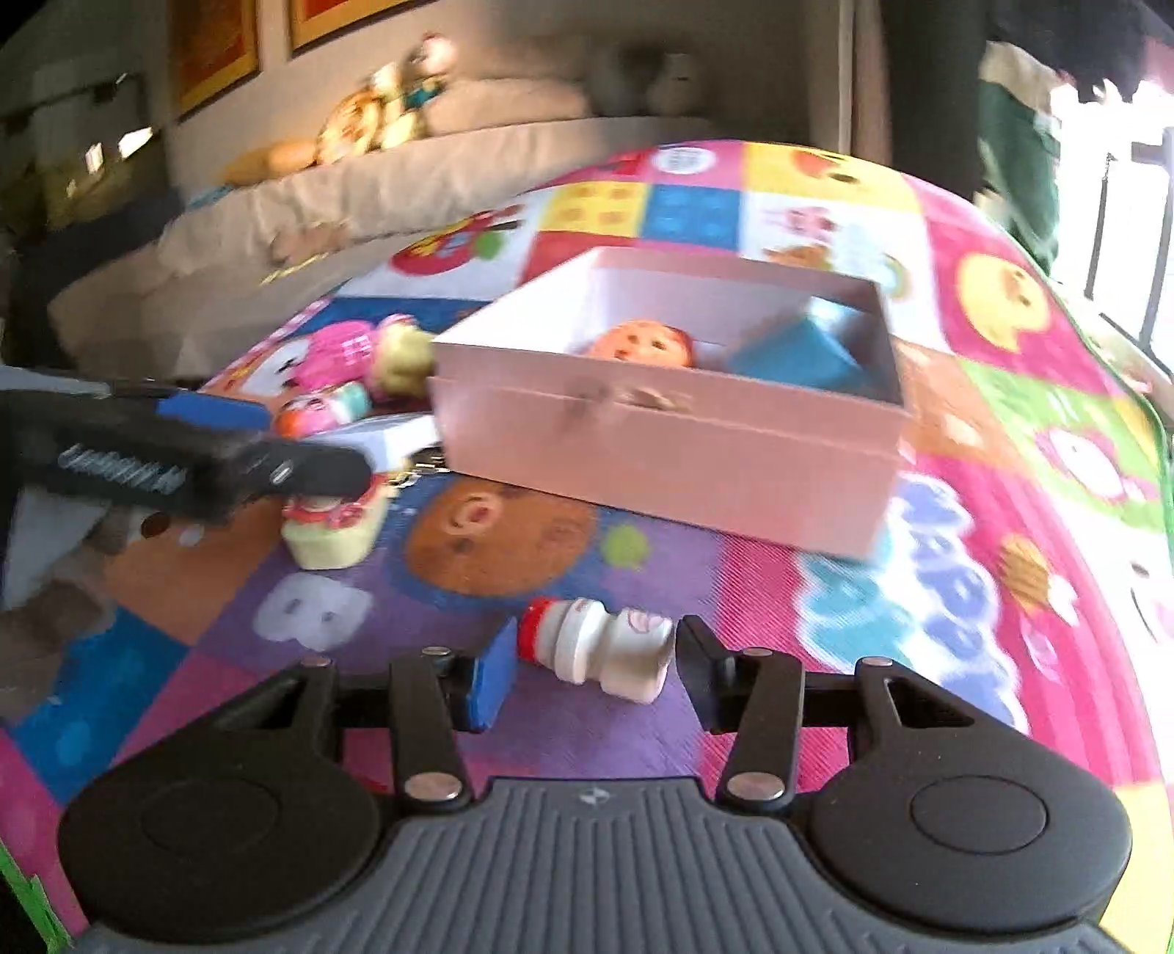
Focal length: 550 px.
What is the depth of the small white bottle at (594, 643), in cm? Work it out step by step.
True size ≈ 2.1 cm
Edge pixels: (584, 684), (604, 606)
Apparent size = sqrt((604 - 584)^2 + (684 - 606)^2) = 81 px
Depth = focal length * true size / apparent size = 550 * 2.1 / 81 = 14.3 cm
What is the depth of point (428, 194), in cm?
127.0
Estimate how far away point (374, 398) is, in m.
0.303
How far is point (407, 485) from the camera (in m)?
0.259
